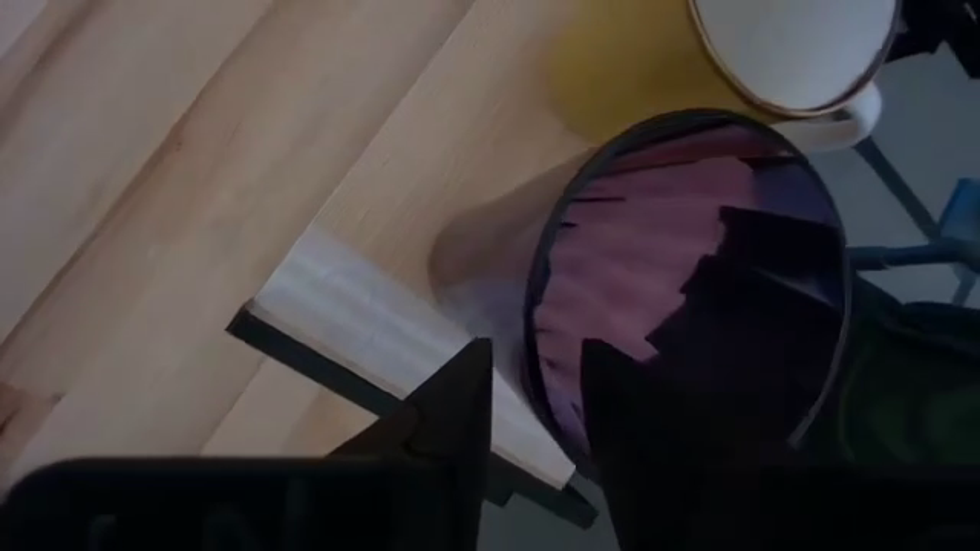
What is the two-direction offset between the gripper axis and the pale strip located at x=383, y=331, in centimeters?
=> 6.5 to the left, 5.3 down
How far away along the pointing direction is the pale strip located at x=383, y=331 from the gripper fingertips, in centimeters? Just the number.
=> 12.8
